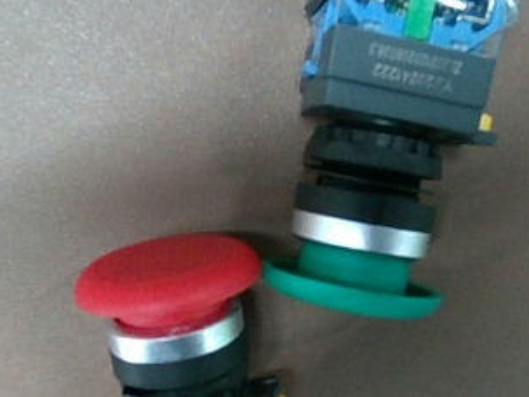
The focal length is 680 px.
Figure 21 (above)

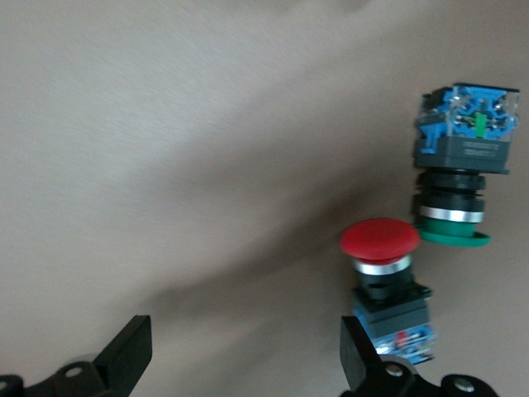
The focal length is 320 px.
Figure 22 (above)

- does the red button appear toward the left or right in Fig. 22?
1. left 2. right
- 2.
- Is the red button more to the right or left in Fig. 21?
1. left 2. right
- 1.
